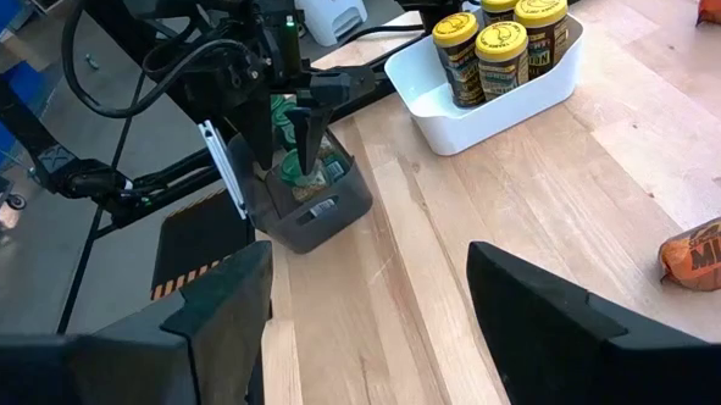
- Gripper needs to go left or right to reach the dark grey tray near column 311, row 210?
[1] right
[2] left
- 2
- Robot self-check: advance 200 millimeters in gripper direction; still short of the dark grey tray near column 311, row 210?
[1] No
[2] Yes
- 2
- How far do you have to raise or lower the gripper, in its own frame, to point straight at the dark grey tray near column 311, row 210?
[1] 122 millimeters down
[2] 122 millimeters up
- 1
